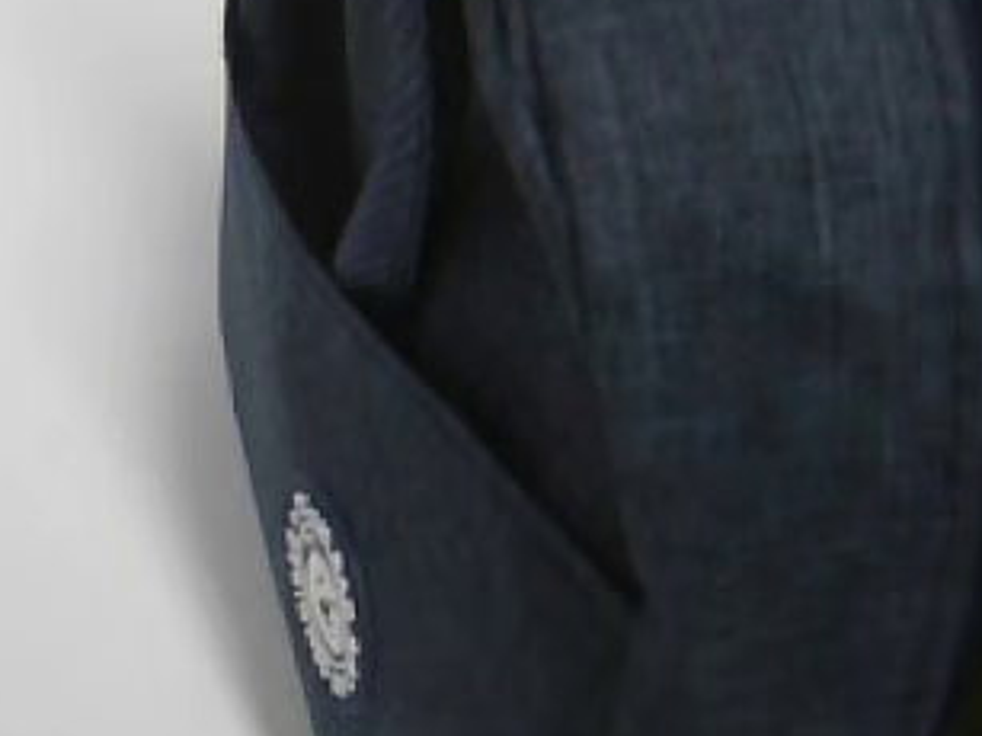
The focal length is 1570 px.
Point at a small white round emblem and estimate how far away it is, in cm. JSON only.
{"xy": [324, 593], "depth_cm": 25.3}
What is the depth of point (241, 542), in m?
0.344
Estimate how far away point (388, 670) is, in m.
0.236
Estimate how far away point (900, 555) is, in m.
0.169
